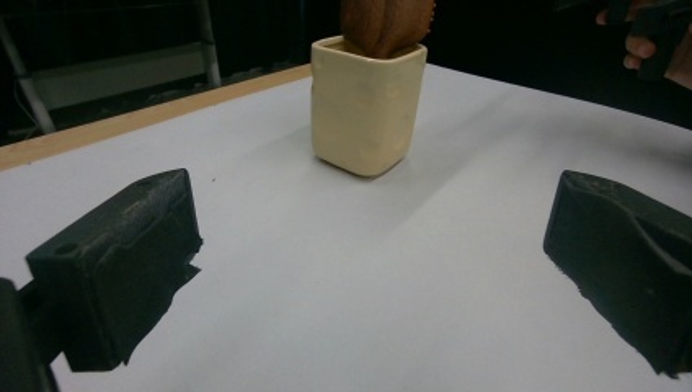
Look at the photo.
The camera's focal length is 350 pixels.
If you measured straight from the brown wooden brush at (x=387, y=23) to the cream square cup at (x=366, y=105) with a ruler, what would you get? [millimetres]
Around 69 millimetres.
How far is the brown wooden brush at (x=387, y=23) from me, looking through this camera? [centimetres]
Around 28.6 centimetres.
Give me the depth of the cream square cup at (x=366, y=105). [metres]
Around 0.285 metres.
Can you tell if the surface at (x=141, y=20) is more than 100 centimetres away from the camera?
Yep.
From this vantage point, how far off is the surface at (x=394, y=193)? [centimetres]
Around 31.6 centimetres.
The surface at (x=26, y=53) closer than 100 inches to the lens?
Yep.
